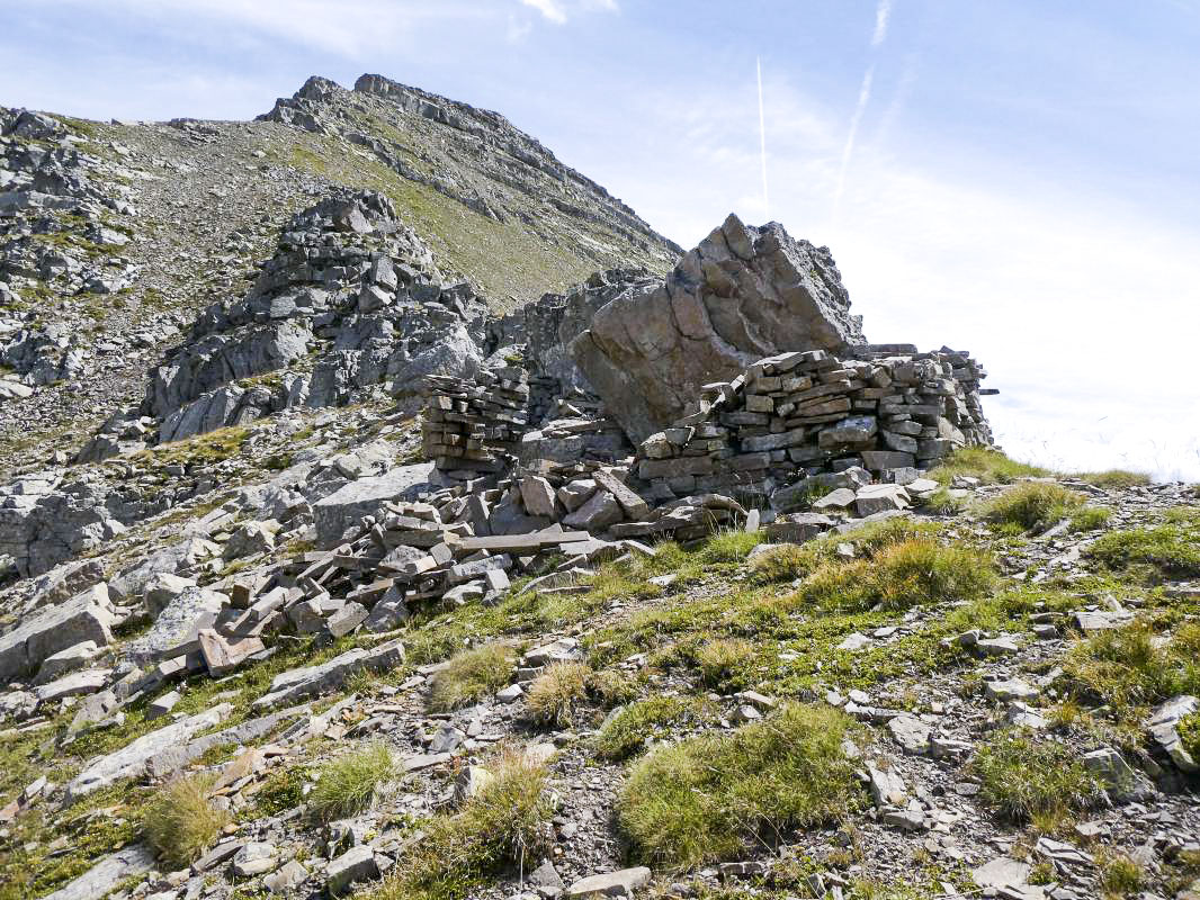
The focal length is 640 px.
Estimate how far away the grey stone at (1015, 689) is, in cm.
462.1
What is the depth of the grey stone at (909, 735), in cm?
444.1
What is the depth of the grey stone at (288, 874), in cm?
415.6
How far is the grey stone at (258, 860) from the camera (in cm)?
443.4
